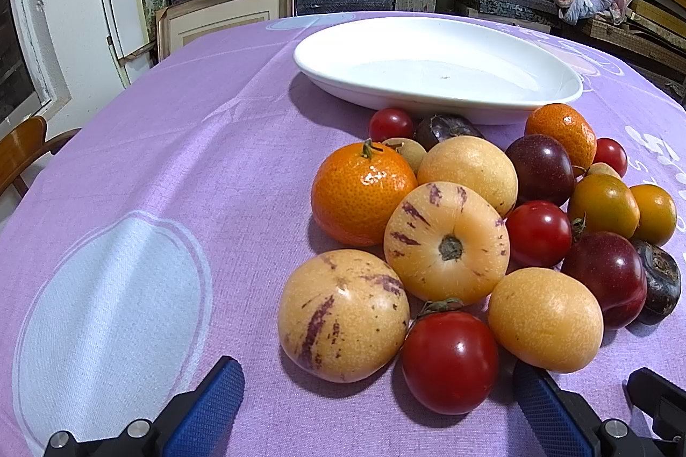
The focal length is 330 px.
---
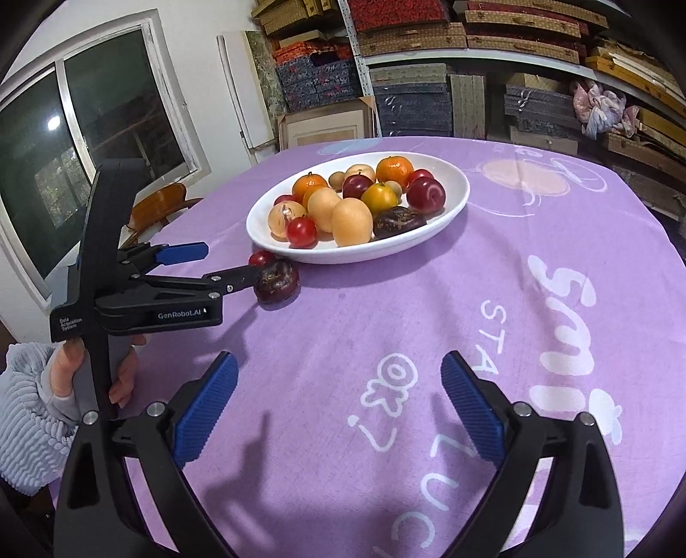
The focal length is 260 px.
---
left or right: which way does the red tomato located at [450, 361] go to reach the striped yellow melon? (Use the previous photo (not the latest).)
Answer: Left
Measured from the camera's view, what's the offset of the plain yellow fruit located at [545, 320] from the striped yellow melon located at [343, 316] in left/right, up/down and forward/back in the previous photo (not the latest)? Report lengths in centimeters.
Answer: Right 5.9 cm; down 0.2 cm; back 0.2 cm
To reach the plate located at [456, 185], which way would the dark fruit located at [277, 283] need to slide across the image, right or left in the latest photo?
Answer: Right
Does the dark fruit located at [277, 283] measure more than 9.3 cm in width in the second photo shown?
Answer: No
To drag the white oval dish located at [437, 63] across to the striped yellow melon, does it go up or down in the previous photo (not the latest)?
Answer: Down
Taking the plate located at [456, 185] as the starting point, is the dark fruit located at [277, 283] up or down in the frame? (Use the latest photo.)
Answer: Down
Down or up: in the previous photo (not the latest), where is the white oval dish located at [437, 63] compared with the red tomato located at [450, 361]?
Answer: Up
